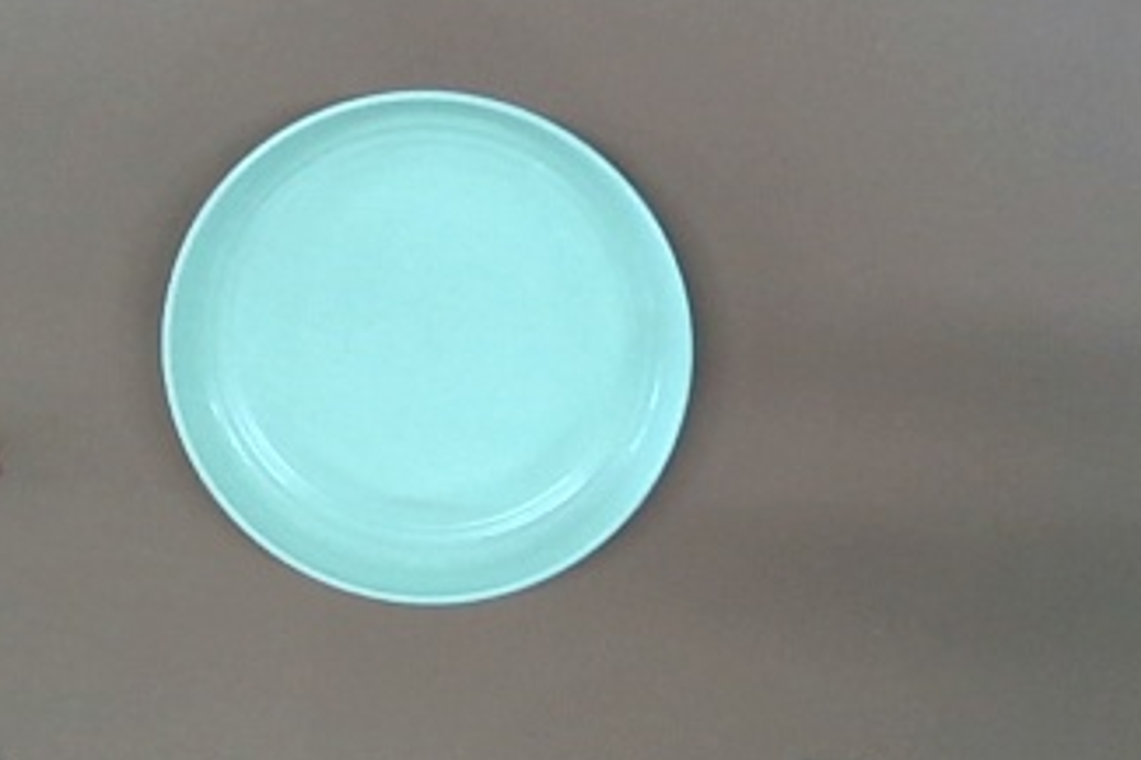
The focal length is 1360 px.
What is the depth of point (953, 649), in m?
0.555
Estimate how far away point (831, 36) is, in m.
0.502
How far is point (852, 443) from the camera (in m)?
0.537
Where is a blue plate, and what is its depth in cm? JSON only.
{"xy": [428, 341], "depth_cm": 52.7}
